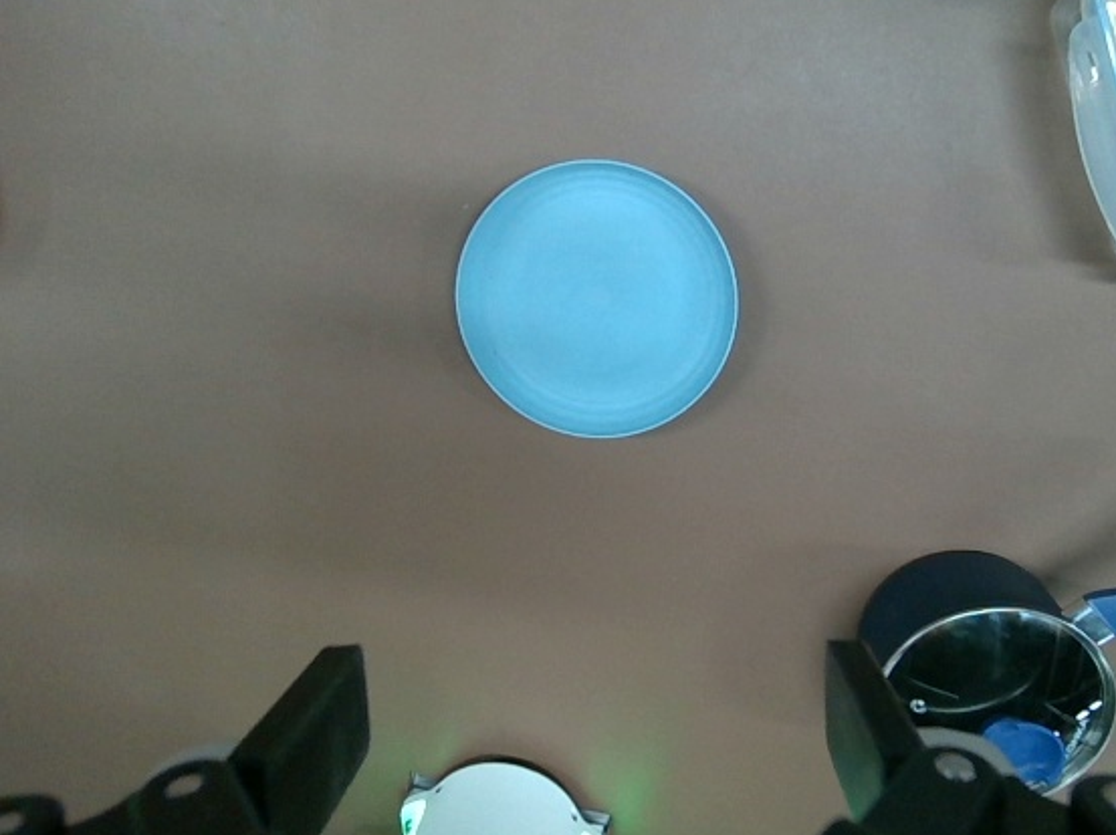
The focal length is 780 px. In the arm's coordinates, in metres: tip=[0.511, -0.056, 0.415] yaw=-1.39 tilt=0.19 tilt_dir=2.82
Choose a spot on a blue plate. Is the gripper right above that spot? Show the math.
Blue plate: pixel (598, 297)
Where the gripper would land: (681, 290)
Gap right in the image ≈ -0.061 m
Gap up in the image ≈ -0.006 m
Image right, in the arm's axes = (cos(yaw), sin(yaw)) = (cos(-1.39), sin(-1.39)) = (0.180, -0.984)
Image up, in the arm's axes = (-sin(yaw), cos(yaw)) = (0.984, 0.180)
Move = gap right * image right + gap up * image up = -0.061 * (0.180, -0.984) + (-0.006) * (0.984, 0.180) = (-0.017, 0.059) m
New position = tip + move = (0.511, -0.056) + (-0.017, 0.059) = (0.494, 0.003) m
Length of the move = sqrt((-0.017)^2 + 0.059^2) = 0.061 m
Lined up (within 0.02 m)? 0.061 >= 0.02, so no
